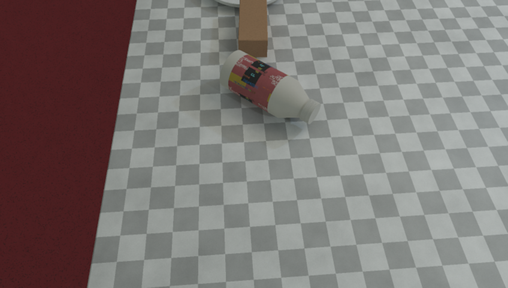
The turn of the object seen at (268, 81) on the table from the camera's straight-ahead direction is 54 deg.
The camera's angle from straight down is 34 deg.
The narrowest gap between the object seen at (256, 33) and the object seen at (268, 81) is 3.1 centimeters.
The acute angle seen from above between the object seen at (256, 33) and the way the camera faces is 1 deg.
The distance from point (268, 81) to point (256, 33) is 12.0 centimeters.
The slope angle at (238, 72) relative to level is 38 deg.
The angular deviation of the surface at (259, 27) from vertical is 90 deg.
